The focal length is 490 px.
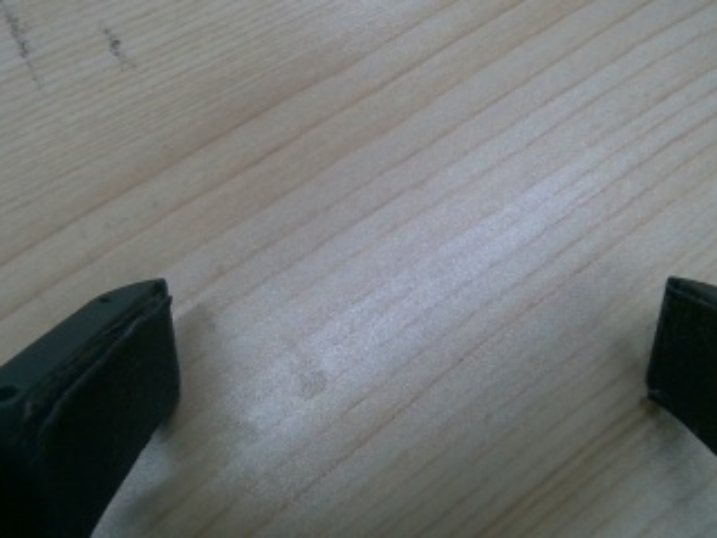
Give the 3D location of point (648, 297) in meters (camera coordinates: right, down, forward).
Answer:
(0.061, 0.006, 0.101)

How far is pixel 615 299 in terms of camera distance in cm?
10.1

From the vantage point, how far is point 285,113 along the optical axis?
119 mm

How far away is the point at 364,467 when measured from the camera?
9.4cm

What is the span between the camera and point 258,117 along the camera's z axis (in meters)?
0.119

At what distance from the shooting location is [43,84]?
123 mm

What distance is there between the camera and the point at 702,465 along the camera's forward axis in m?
0.091

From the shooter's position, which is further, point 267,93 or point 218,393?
point 267,93

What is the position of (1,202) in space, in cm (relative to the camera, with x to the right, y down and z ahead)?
(-8.3, -1.5, 11.3)

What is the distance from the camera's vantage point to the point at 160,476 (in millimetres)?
94

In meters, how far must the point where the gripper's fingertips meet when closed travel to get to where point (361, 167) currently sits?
0.033

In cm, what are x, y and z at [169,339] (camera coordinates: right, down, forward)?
(-3.2, 1.2, 8.2)

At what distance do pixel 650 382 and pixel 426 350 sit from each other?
4.4cm

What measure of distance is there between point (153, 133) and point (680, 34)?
0.442 ft

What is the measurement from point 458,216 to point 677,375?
0.169 feet

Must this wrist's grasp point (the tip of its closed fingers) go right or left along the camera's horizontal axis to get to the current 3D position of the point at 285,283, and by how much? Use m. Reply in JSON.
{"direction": "left", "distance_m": 0.026}

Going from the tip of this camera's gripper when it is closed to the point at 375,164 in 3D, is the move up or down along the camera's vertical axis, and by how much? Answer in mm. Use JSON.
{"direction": "up", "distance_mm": 32}

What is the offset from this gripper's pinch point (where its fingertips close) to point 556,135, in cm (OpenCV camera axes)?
(3.7, -3.9, 0.1)

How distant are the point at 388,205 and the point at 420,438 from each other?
5.0 cm

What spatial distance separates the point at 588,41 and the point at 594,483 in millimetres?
104

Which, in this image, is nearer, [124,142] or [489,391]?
[489,391]

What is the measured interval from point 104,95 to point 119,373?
0.085 meters

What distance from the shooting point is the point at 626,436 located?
93 mm

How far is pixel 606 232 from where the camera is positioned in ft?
0.348
